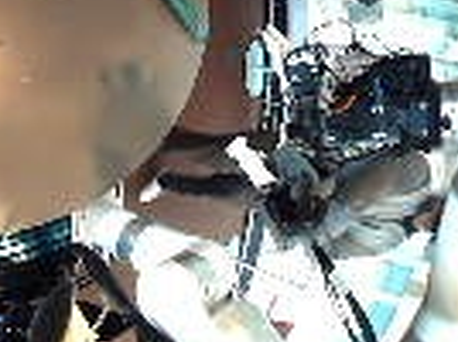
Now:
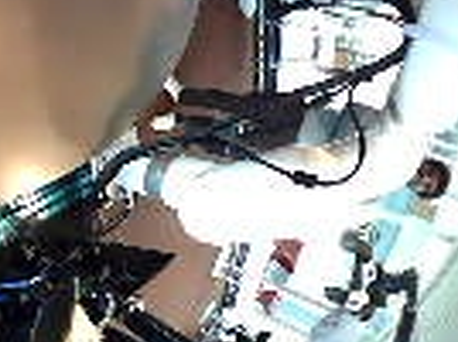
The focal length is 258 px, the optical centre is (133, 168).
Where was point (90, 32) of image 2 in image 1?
[86, 98]
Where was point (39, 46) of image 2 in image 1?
[37, 103]
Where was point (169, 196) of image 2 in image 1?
[139, 261]
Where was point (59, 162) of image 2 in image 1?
[44, 209]
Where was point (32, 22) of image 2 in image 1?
[34, 81]
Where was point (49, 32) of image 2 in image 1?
[48, 93]
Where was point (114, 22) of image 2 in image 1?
[110, 91]
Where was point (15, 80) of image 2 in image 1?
[10, 130]
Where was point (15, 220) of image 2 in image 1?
out of view
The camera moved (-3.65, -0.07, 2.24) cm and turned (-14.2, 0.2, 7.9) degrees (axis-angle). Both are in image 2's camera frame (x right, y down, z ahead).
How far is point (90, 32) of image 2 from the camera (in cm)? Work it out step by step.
In image 1: (86, 98)
Lens distortion: too large to triangulate
Depth: about 34.7 cm
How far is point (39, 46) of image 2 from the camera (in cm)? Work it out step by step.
In image 1: (37, 103)
Lens distortion: too large to triangulate
Depth: about 29.9 cm
